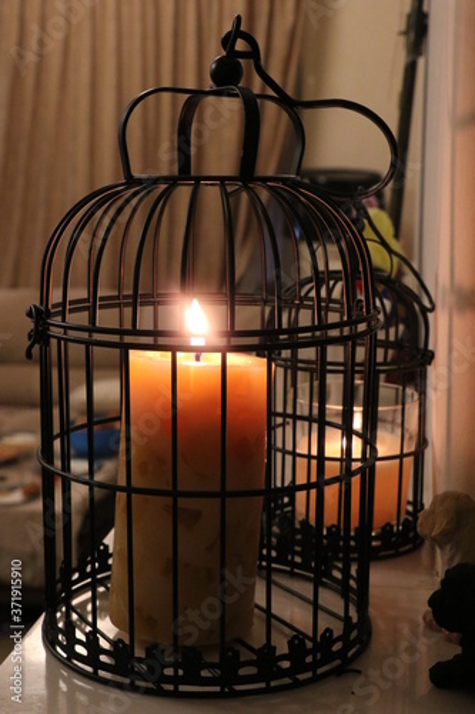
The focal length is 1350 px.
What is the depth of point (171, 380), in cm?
63.4
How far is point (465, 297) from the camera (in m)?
0.731
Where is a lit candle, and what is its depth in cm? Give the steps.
Location: (190, 510)
Edges: (181, 641), (196, 307)
Apparent size = √((196 − 181)² + (641 − 307)²) = 334 px
True size ≈ 16.3 cm
Distance from the camera = focal length × true size ÷ apparent size = 1350 × 16.3 ÷ 334 = 65.9 cm
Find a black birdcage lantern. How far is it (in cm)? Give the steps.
Location: (208, 417)
Edges: (197, 691), (237, 17)
Apparent size = √((237 − 197)² + (691 − 17)²) = 675 px
True size ≈ 34.3 cm
Distance from the camera = focal length × true size ÷ apparent size = 1350 × 34.3 ÷ 675 = 68.6 cm
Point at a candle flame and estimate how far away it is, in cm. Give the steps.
Location: (196, 323)
Edges: (194, 299), (198, 343)
Apparent size = √((198 − 194)² + (343 − 299)²) = 44 px
True size ≈ 2.2 cm
Distance from the camera = focal length × true size ÷ apparent size = 1350 × 2.2 ÷ 44 = 67.5 cm
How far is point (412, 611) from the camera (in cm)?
73.4
